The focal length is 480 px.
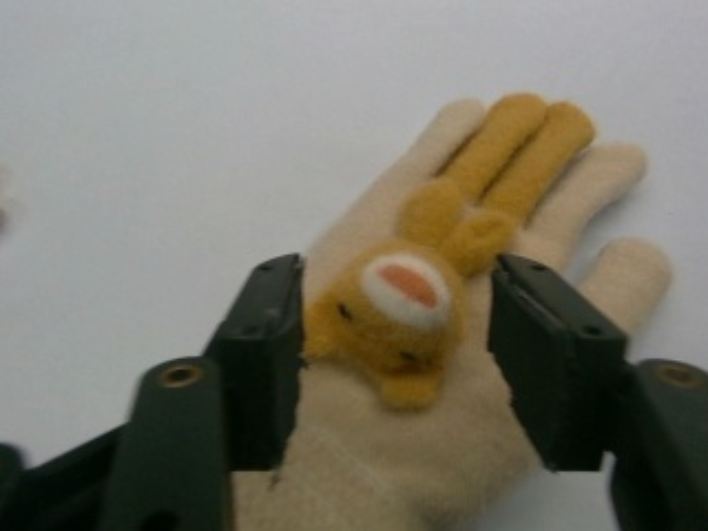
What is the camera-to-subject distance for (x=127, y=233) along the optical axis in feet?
0.597

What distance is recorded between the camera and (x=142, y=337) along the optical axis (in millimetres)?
158

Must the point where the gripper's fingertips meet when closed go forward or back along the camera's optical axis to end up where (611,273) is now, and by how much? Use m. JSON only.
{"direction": "forward", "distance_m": 0.034}

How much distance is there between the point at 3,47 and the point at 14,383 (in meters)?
0.204

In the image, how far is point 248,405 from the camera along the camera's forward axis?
0.073 m

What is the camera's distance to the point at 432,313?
0.123 meters

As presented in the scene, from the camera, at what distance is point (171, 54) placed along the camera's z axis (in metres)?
0.247

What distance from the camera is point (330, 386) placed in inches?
4.91

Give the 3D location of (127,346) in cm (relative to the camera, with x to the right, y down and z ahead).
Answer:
(-7.4, 2.6, 15.7)

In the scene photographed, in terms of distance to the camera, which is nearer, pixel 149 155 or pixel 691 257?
pixel 691 257

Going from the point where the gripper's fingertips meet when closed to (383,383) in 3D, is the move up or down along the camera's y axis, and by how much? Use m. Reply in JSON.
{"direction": "down", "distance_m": 0.025}

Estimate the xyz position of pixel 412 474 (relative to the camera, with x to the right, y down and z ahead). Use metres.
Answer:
(0.015, 0.052, 0.120)

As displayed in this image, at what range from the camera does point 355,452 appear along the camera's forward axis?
0.123 metres

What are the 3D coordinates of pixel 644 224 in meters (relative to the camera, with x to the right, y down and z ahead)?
(0.104, -0.015, 0.170)

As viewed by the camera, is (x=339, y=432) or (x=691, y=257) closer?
(x=339, y=432)

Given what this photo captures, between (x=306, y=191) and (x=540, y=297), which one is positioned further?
(x=306, y=191)

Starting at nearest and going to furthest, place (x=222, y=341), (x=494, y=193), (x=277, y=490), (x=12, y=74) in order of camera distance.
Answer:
(x=222, y=341) < (x=277, y=490) < (x=494, y=193) < (x=12, y=74)

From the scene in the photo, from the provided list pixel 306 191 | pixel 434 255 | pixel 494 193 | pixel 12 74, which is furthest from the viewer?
pixel 12 74

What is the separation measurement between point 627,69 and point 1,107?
294mm

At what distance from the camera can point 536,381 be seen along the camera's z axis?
0.256ft

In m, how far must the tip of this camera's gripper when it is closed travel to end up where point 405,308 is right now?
0.011

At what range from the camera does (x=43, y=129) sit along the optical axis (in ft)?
0.723

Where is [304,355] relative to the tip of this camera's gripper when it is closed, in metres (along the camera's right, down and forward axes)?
(-0.022, 0.016, 0.007)

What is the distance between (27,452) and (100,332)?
39 millimetres

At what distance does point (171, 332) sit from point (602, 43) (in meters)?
0.229

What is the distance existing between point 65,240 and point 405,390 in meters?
0.142

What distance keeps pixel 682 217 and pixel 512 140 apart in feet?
0.224
